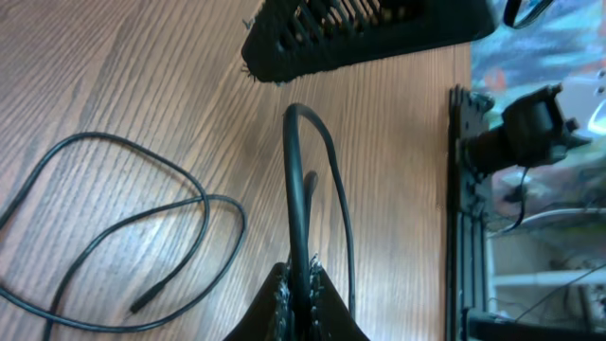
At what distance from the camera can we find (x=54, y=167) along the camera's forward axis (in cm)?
26.9

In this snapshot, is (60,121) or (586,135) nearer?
(60,121)

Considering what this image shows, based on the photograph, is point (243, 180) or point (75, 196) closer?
point (75, 196)

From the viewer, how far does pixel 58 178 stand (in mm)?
268

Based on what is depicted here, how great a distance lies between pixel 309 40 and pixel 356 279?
0.309 meters

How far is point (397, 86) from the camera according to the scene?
50.7 cm

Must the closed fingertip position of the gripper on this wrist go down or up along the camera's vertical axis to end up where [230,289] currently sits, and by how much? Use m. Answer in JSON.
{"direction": "down", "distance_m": 0.081}

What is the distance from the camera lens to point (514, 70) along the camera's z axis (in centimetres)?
94.2

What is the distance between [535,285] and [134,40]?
232.4cm

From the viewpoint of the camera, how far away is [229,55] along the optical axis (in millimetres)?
387

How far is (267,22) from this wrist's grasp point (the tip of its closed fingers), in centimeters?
8.9

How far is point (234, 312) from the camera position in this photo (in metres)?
0.291

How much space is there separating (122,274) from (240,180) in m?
0.140

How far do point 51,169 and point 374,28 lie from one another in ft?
0.987

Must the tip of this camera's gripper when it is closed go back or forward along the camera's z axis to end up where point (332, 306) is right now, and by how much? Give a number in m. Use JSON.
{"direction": "back", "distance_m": 0.029}

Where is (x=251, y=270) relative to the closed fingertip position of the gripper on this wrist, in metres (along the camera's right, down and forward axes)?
(-0.052, 0.067, 0.216)

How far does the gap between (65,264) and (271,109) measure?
0.258m

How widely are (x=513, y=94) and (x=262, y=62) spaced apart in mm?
1124

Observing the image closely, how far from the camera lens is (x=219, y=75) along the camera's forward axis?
1.219ft

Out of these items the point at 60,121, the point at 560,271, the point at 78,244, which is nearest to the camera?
the point at 78,244

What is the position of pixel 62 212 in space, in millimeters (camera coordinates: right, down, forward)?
(-207, 36, 261)

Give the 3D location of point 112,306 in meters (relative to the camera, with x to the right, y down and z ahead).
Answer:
(-0.160, 0.113, 0.254)

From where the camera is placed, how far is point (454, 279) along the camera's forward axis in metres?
0.409

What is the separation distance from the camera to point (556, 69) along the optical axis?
87.0cm

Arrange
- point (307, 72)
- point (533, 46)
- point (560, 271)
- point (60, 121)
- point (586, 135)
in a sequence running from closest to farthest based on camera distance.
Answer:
point (307, 72) → point (60, 121) → point (586, 135) → point (533, 46) → point (560, 271)

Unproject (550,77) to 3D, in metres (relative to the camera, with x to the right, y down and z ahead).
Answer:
(0.720, -0.274, 0.888)

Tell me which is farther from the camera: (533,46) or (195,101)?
(533,46)
